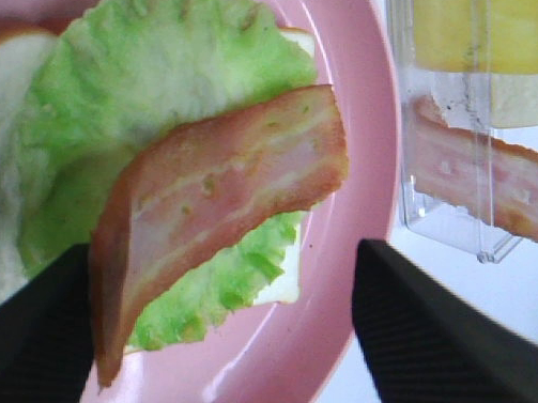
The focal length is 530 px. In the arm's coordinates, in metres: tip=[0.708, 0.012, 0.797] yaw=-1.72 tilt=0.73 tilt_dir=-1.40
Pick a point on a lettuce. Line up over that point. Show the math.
Lettuce: at (154, 67)
Spot straight below the gripper: (146, 240)
Offset right in the image: about 0.010 m
Offset up in the image: about 0.046 m
Image right, in the arm's axes = (cos(yaw), sin(yaw)) = (cos(-1.72), sin(-1.72)) = (-0.149, -0.989)
Image up, in the arm's axes = (-sin(yaw), cos(yaw)) = (0.989, -0.149)
Move = offset right * image right + offset up * image up = 0.010 * (-0.149, -0.989) + 0.046 * (0.989, -0.149) = (0.044, -0.017) m
New position = tip + move = (0.708, 0.012) + (0.044, -0.017) = (0.752, -0.005) m
Distance to move = sqrt(0.044^2 + (-0.017)^2) = 0.047 m
Lined up before the move (within 0.02 m)? 0.047 >= 0.02, so no
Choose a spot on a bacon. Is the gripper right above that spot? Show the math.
Bacon: at (218, 189)
Spot straight below the gripper: (146, 240)
Offset right in the image: about 0.028 m
Offset up in the image: about 0.009 m
Image right, in the arm's axes = (cos(yaw), sin(yaw)) = (cos(-1.72), sin(-1.72)) = (-0.149, -0.989)
Image up, in the arm's axes = (-sin(yaw), cos(yaw)) = (0.989, -0.149)
Move = offset right * image right + offset up * image up = 0.028 * (-0.149, -0.989) + 0.009 * (0.989, -0.149) = (0.005, -0.029) m
New position = tip + move = (0.708, 0.012) + (0.005, -0.029) = (0.713, -0.017) m
Distance to move = sqrt(0.005^2 + (-0.029)^2) = 0.029 m
Lined up (within 0.02 m)? 0.029 >= 0.02, so no
